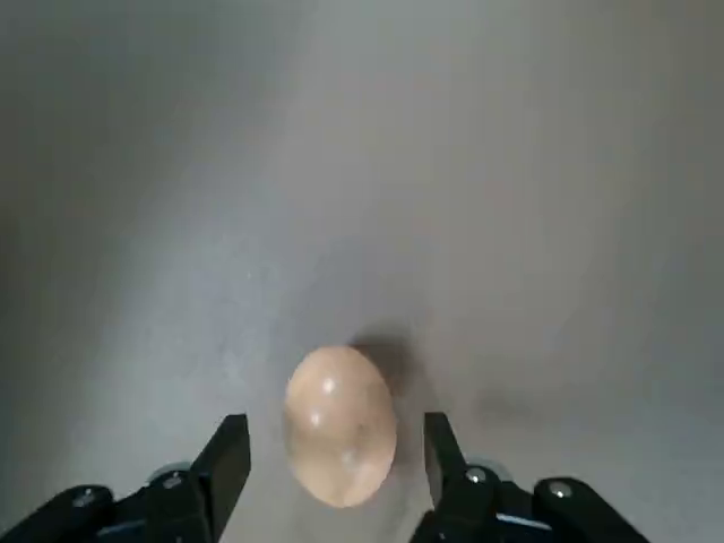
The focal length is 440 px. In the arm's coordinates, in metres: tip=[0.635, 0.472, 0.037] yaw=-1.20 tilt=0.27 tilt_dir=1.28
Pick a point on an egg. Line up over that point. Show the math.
Egg: pixel (341, 424)
Spot straight below the gripper: (339, 426)
Error right in the image ≈ 0.003 m
Error up in the image ≈ 0.003 m
Image right, in the arm's axes = (cos(yaw), sin(yaw)) = (cos(-1.20), sin(-1.20)) = (0.362, -0.932)
Image up, in the arm's axes = (-sin(yaw), cos(yaw)) = (0.932, 0.362)
Move = error right × image right + error up × image up = 0.003 × (0.362, -0.932) + 0.003 × (0.932, 0.362) = (0.004, -0.002) m
Goal = tip + move = (0.635, 0.472) + (0.004, -0.002) = (0.639, 0.470) m
Length of the move = √(0.004² + (-0.002)²) = 0.004 m
Lined up already (within 0.02 m)? 0.004 < 0.02, so yes
